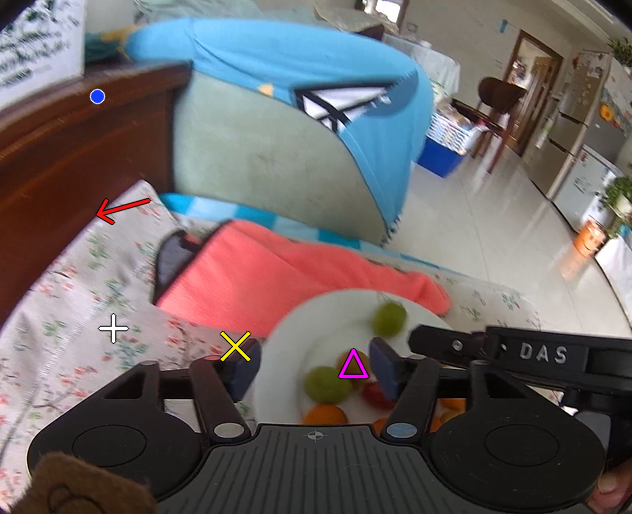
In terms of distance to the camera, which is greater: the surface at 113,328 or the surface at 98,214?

surface at 98,214

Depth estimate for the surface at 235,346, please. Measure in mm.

227

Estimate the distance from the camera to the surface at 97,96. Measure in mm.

166

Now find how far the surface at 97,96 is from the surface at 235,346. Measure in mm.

252

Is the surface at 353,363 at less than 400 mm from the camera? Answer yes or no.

yes

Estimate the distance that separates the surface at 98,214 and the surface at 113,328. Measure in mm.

131

